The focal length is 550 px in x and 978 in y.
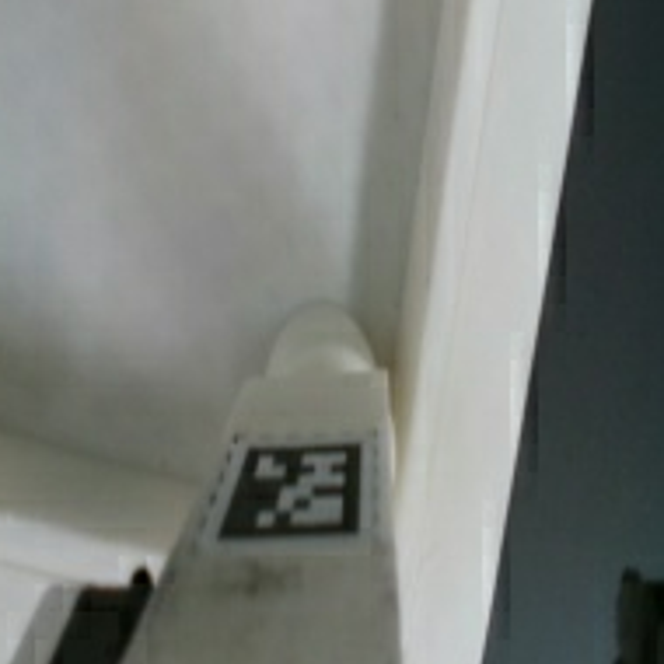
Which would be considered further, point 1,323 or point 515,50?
point 1,323

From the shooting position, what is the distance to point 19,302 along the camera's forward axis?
0.146 meters

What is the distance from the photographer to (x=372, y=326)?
155mm

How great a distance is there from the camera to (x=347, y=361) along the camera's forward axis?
128 millimetres

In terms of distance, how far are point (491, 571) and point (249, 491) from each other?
0.254 ft

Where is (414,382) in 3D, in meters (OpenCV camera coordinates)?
(0.020, 0.007, 0.134)

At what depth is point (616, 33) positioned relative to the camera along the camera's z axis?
0.505 ft

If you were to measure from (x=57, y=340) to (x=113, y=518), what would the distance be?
0.109 ft

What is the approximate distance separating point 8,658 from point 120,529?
2.9cm

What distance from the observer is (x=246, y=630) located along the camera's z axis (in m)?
0.066

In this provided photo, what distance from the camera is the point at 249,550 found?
77 mm

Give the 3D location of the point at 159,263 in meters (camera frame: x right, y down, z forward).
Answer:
(-0.046, -0.010, 0.148)

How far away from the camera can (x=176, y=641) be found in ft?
0.215

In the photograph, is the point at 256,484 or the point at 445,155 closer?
the point at 256,484

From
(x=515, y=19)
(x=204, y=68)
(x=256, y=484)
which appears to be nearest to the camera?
(x=256, y=484)

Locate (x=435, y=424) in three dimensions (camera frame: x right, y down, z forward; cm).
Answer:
(2.5, 1.3, 13.3)

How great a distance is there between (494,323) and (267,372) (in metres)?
0.061

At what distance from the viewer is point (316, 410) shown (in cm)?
10.7

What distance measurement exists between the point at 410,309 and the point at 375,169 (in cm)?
2.4

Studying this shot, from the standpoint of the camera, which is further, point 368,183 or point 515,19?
point 368,183

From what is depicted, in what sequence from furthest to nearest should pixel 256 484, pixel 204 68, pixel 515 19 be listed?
pixel 204 68
pixel 515 19
pixel 256 484

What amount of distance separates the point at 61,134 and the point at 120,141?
14 millimetres

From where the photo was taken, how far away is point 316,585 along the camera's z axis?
7.1cm
